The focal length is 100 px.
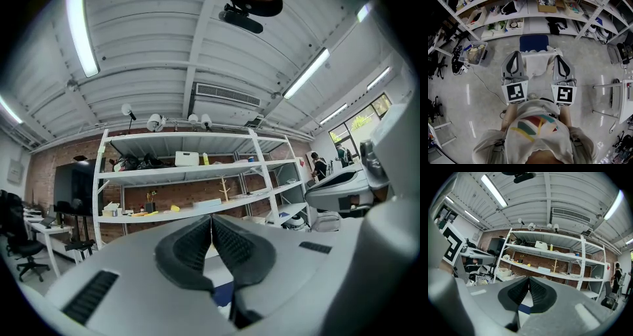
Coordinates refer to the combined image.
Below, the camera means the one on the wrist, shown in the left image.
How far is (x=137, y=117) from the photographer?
1660 mm

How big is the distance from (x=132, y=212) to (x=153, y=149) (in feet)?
2.73

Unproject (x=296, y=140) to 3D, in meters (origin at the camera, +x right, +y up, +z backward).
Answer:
(3.461, 1.075, -3.172)

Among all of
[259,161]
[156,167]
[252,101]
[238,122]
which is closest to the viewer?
[156,167]

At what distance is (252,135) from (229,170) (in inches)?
26.09

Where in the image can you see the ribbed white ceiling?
(151, 72)

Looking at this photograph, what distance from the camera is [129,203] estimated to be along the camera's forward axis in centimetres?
116.4

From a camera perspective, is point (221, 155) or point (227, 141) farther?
point (221, 155)

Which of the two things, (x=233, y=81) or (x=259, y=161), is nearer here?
(x=259, y=161)

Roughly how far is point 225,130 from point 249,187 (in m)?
1.31

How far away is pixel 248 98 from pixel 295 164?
151.4 cm

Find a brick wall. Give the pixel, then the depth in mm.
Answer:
(165, 197), 1357 mm

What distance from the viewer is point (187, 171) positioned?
0.94 m

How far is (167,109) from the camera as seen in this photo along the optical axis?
5.647ft

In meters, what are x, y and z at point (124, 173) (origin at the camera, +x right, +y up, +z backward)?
(-0.793, -0.057, -0.749)

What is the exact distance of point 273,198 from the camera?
3.619 ft

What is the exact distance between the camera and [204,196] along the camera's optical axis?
4.996 feet

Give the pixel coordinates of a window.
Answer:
(364, 122)

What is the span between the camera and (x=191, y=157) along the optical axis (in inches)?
39.01

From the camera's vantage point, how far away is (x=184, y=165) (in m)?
0.97
